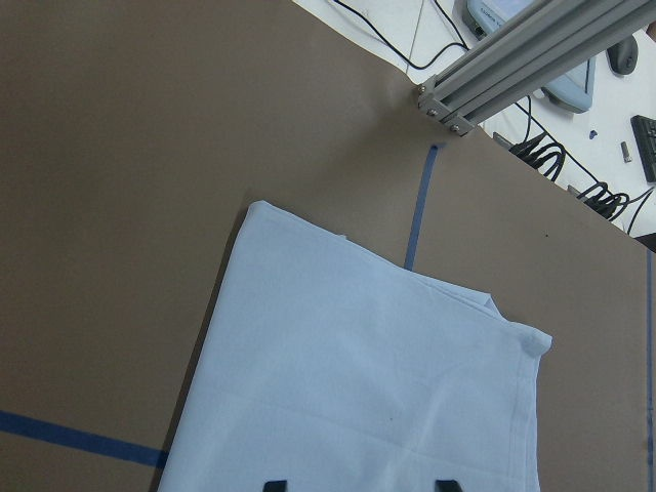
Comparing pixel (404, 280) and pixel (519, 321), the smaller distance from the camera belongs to pixel (404, 280).
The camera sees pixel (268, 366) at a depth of 13.9 inches.
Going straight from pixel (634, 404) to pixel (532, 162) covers 13.3 inches.
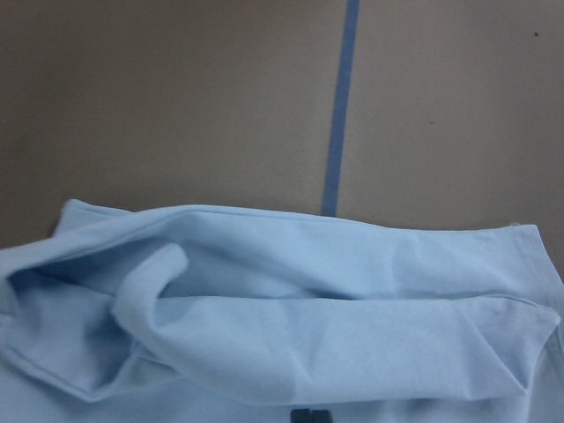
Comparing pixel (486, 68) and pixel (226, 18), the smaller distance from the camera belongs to pixel (226, 18).
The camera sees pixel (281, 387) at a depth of 7.4 inches.
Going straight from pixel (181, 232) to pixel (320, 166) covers 4.1 inches.
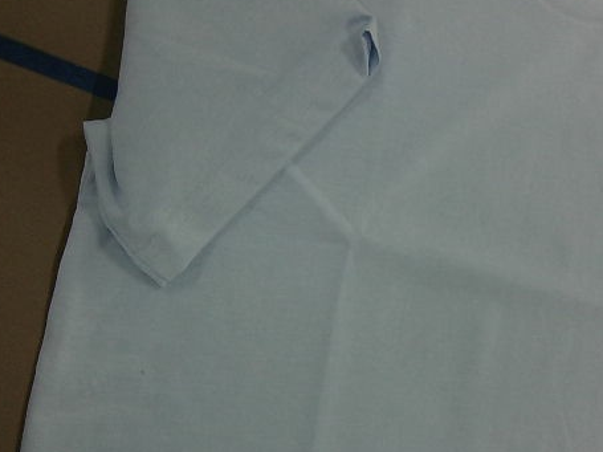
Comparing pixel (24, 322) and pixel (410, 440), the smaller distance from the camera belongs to pixel (24, 322).
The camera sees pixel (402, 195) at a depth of 13.5 inches.
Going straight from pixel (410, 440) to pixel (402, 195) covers 5.4 inches.
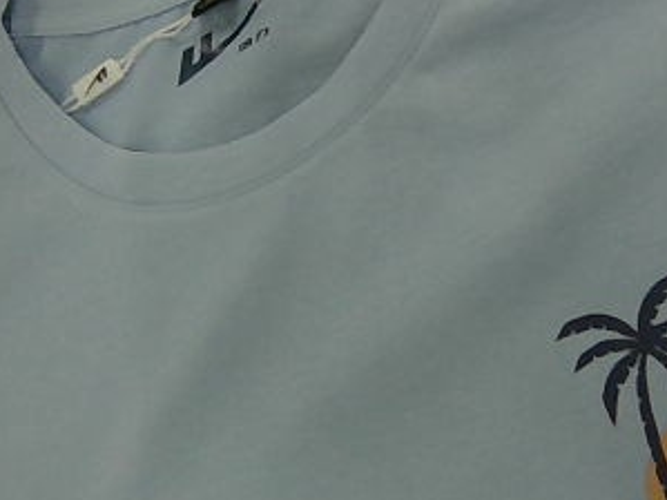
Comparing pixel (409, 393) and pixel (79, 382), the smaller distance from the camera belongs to pixel (409, 393).
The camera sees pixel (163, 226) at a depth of 13.1 inches.
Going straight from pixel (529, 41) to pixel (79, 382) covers 6.9 inches.
